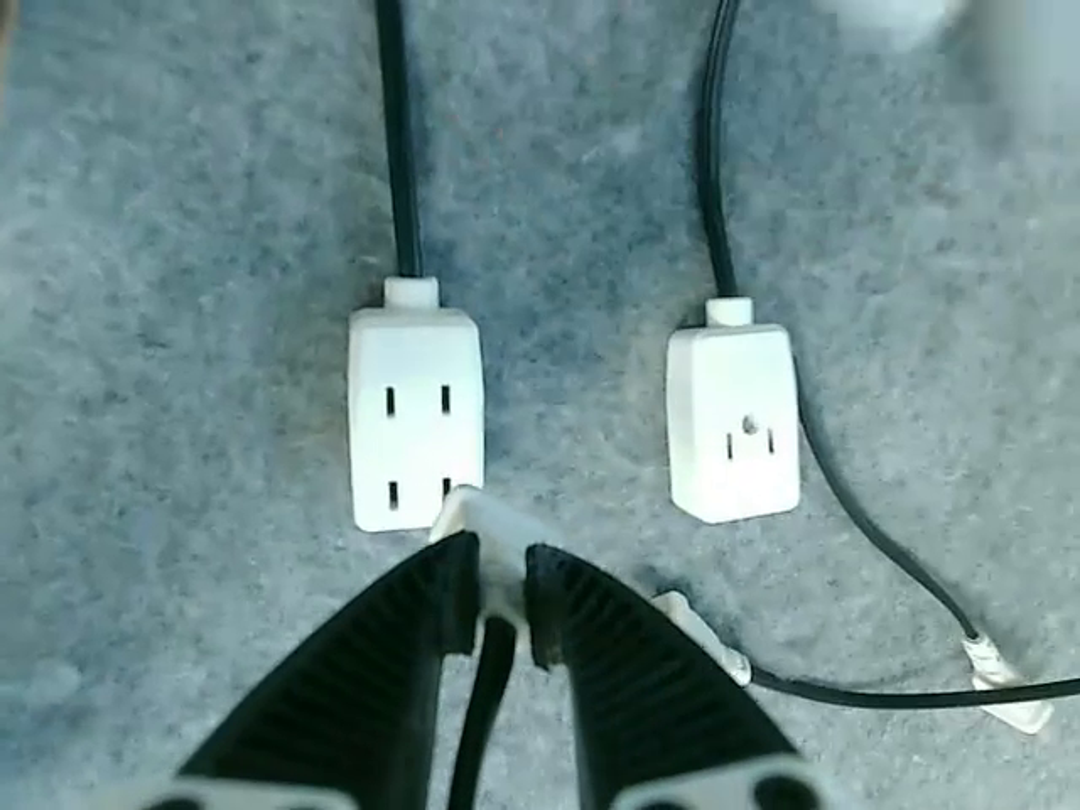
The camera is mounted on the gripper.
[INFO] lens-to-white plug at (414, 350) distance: 16.3cm.
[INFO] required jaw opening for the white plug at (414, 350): 2.9cm.
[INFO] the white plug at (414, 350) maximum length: 5.6cm.
